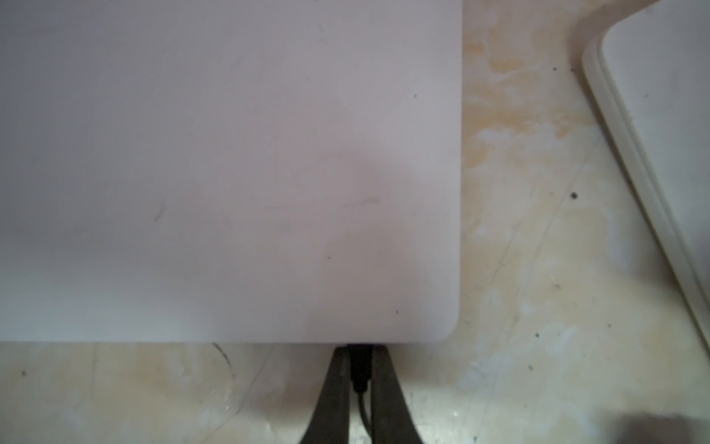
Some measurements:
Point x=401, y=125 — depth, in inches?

Close to 3.3 inches.

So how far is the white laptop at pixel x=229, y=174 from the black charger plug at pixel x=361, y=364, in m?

Roughly 0.078 metres in a straight line.

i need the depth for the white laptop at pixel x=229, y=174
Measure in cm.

8.2 centimetres from the camera.

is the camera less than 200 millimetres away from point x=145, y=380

yes

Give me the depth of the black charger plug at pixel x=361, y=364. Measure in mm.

Approximately 92 millimetres.

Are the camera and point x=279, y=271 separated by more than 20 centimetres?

no

